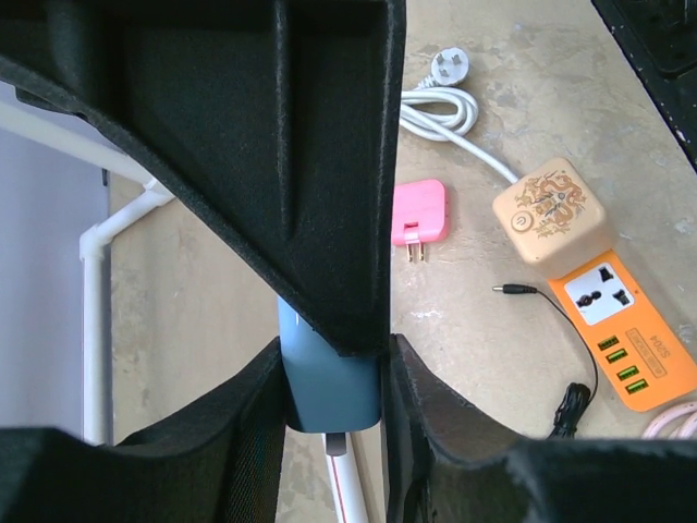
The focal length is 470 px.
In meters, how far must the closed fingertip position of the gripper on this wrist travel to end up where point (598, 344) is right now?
0.23

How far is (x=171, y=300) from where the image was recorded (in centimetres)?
62.2

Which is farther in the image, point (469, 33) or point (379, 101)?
point (469, 33)

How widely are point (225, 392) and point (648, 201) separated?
0.35 m

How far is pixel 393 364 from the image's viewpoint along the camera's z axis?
0.388 feet

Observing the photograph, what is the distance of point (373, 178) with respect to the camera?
3.93 inches

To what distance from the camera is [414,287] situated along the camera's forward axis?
1.404ft

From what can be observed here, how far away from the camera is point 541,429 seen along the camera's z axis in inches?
13.39

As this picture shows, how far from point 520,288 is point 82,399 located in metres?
0.60

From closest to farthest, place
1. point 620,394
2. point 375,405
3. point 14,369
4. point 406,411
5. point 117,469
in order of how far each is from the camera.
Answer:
point 117,469 < point 406,411 < point 375,405 < point 620,394 < point 14,369

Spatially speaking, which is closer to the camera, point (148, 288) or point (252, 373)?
point (252, 373)

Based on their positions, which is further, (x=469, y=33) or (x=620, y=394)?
(x=469, y=33)

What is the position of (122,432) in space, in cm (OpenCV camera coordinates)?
(-29.3, 22.1, 61.4)

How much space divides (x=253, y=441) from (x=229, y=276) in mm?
497

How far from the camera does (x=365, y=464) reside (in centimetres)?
41.2

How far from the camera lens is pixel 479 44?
45.2 centimetres

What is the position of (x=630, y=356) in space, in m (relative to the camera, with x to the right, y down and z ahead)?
(0.183, 0.062, 0.294)

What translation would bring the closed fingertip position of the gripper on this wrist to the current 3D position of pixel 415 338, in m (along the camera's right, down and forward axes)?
(0.062, 0.043, 0.267)

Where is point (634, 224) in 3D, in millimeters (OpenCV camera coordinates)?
(214, -27, 339)

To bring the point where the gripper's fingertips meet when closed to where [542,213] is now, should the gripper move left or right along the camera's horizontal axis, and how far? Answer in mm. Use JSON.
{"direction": "right", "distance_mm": 124}

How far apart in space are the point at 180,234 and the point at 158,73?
58.6cm

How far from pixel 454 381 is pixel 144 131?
13.51 inches

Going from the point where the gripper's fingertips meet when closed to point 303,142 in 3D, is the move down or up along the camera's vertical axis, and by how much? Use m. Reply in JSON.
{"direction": "up", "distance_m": 0.050}

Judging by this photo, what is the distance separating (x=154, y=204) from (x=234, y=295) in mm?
217

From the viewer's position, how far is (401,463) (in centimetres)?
10.3

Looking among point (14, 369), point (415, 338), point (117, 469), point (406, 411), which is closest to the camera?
point (117, 469)

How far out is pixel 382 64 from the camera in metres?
0.09
